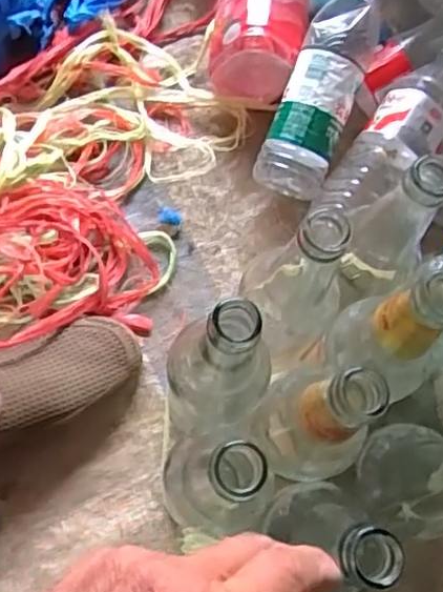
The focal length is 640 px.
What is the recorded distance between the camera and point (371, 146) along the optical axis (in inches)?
22.97

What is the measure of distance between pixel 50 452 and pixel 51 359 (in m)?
0.079

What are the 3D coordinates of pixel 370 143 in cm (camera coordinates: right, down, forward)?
(13.8, -14.2, 58.4)

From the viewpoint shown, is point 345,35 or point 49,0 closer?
point 345,35

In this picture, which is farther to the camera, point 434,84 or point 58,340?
point 434,84

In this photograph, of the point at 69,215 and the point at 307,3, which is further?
the point at 307,3

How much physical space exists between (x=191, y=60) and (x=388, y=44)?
0.686 ft

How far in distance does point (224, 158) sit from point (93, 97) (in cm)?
15.0

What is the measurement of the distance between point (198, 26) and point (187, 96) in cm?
10.0

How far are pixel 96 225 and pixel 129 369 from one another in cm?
14.3

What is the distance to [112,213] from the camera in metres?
0.605

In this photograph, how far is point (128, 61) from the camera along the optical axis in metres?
0.658

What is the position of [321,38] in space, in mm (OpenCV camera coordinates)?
(93, -240, 578)

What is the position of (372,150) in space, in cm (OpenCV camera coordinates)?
(13.8, -13.4, 57.9)

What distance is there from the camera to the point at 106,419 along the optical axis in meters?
0.550

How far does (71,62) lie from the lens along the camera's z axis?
24.97 inches

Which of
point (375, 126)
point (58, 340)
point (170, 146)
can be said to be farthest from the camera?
point (170, 146)

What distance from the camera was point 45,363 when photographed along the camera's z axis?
51.7cm

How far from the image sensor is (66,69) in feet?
2.083

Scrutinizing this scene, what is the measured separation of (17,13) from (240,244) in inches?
12.59

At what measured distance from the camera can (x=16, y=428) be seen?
48.8 cm

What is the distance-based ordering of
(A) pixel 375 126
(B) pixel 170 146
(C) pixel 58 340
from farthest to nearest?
(B) pixel 170 146 > (A) pixel 375 126 > (C) pixel 58 340

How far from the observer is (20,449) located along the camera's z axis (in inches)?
20.71
